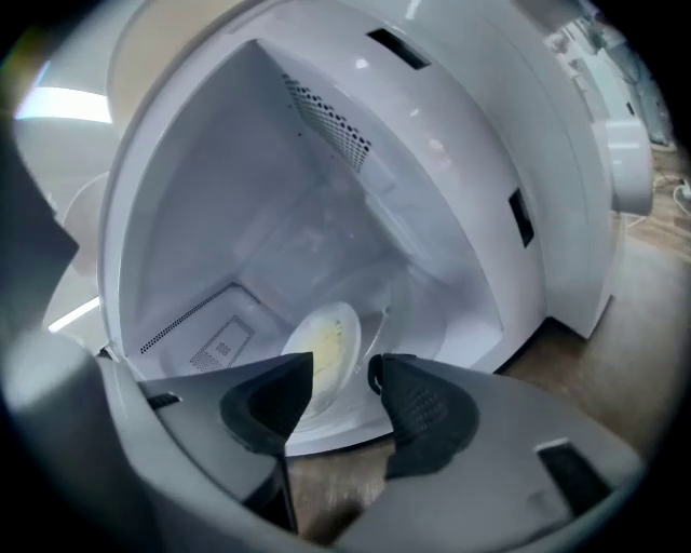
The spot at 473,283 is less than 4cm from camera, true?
nope
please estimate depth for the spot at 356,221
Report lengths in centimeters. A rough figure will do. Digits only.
29
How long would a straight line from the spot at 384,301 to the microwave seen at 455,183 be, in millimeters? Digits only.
134
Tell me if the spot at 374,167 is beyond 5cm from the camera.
yep
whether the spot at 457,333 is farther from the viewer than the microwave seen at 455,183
yep
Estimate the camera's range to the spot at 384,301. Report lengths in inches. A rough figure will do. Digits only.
6
